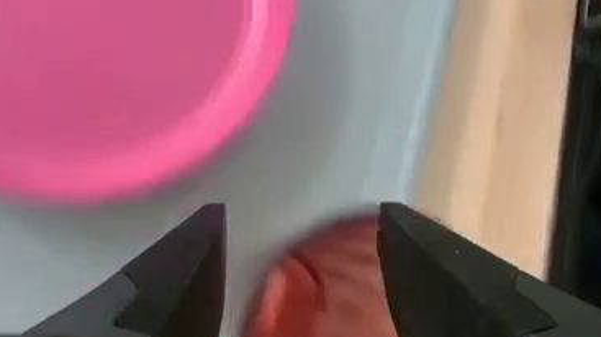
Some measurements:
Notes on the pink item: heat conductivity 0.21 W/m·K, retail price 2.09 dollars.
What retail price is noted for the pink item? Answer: 2.09 dollars
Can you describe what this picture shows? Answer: A blurry close-up shows two dark gripper fingers near a reddish-orange object, with a round pink dish-like item on a grey surface and a light tan strip along the right.
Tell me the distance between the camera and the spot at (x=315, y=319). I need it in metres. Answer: About 0.288 meters
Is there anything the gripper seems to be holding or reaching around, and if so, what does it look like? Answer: A blurry reddish-orange object between its fingers
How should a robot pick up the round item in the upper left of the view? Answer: Grip it gently by its rim and keep it level while lifting.
